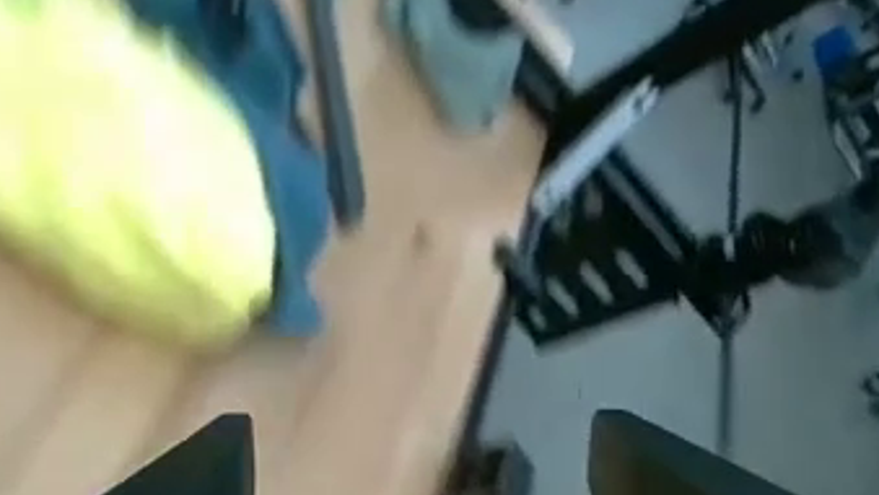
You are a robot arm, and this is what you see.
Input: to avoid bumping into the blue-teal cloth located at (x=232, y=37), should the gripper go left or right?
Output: right
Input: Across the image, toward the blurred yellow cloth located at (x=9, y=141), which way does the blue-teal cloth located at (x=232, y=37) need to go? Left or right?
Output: left
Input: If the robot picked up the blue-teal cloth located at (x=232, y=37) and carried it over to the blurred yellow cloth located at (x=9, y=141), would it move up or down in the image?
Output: down
